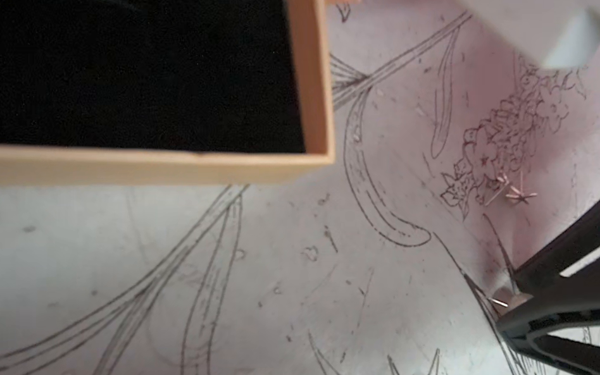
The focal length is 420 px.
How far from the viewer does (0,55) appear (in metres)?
0.08

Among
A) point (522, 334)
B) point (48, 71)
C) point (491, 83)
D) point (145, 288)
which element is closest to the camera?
point (48, 71)

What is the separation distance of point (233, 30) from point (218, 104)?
0.62 inches

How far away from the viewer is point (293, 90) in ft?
0.33

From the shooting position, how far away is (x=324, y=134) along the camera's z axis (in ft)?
0.31

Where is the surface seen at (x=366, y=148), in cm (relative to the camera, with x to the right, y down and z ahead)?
(2.1, -1.1, 13.1)

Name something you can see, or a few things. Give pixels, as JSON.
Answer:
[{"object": "tan-rimmed drawer", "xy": [76, 165]}]

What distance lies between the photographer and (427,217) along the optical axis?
137 millimetres

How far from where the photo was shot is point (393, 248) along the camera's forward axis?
0.13 m

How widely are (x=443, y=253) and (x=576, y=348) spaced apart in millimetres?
56

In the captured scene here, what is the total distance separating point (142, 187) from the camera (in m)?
0.11

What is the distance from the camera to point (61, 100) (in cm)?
8.3

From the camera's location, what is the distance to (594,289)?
10.0 centimetres

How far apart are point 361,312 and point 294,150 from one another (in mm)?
53

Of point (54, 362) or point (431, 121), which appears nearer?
point (54, 362)

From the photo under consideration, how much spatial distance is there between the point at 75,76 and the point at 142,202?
0.098ft

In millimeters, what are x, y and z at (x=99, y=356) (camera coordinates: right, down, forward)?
(-41, 34, 99)

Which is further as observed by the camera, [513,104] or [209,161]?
[513,104]
